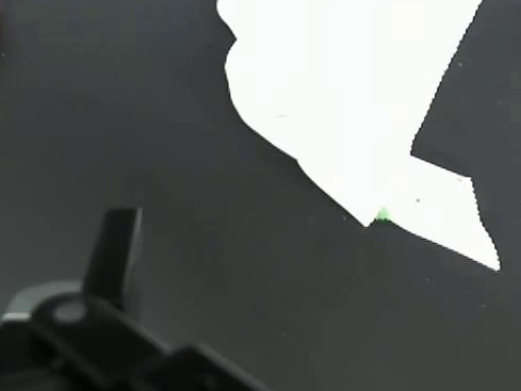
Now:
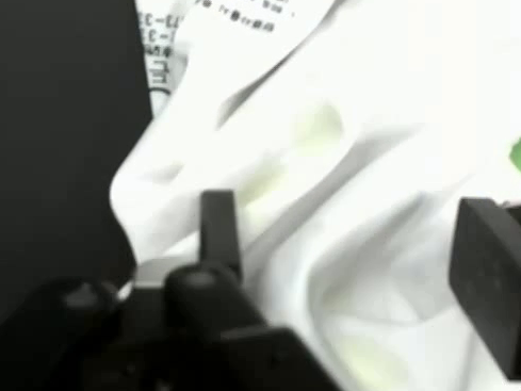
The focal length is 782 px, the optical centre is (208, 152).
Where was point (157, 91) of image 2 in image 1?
out of view
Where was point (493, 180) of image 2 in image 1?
out of view
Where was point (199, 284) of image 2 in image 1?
on the gripper
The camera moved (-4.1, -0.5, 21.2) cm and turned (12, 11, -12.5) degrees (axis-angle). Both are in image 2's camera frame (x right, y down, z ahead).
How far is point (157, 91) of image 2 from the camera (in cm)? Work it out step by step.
Same point in image 1: out of view, so can't triangulate
Estimated depth ≈ 20.1 cm
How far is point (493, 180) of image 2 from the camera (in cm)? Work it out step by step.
Same point in image 1: out of view, so can't triangulate
Estimated depth ≈ 20.1 cm
